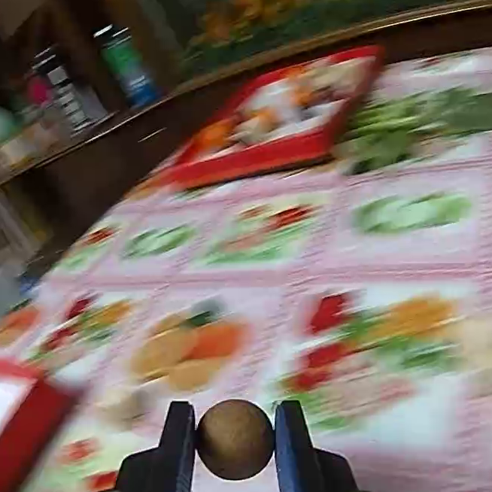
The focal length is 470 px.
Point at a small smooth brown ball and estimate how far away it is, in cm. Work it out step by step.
Position in the image: (235, 438)
Edges: (234, 399), (234, 480)
Size in the image = 480 - 399 = 81 px
Real size ≈ 2.1 cm
Depth = focal length · real size / size in the image = 470 · 2.1 / 81 = 12.2 cm
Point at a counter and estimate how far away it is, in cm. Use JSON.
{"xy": [463, 256], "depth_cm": 23.6}
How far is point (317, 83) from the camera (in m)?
0.526
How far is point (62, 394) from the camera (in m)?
0.280
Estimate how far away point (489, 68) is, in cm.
42.8
